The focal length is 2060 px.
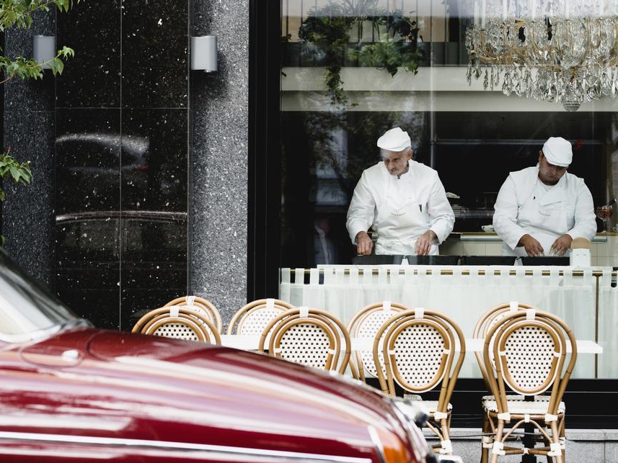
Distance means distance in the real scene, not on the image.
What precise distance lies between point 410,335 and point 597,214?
7.53 metres

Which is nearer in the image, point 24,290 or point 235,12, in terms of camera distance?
point 24,290

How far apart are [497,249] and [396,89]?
5.83 ft

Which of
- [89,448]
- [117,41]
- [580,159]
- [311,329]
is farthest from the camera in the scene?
[580,159]

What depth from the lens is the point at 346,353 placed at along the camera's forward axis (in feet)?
40.0

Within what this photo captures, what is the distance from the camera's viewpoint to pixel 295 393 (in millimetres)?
5942

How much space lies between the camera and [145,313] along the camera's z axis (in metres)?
16.4

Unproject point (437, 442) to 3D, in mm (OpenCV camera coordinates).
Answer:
(846, 1392, 13592)

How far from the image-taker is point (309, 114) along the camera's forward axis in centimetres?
1837

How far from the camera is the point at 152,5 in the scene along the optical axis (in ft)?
53.5

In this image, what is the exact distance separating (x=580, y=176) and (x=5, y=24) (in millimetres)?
7662

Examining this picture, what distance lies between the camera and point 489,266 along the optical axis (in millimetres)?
17697

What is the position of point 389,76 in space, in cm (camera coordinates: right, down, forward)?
(74, -143, 1902)

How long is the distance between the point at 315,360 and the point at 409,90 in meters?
7.32

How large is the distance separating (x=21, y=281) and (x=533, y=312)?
6.18m

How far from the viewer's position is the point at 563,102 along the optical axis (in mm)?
20154

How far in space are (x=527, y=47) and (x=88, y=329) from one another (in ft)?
41.3

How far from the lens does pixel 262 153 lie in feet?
56.1

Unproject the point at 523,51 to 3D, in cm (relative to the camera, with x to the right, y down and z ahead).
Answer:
(199, -168, 1918)

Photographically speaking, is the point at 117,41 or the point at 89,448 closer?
the point at 89,448

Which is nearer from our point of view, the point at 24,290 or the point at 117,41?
the point at 24,290

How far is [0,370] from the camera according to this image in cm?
573

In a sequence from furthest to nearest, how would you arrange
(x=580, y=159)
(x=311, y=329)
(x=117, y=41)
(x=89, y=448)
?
(x=580, y=159)
(x=117, y=41)
(x=311, y=329)
(x=89, y=448)
